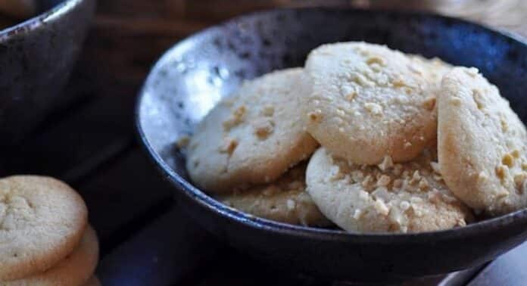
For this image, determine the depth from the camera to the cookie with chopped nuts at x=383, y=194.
around 14.6 inches
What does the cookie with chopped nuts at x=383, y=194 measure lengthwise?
around 2.3 inches
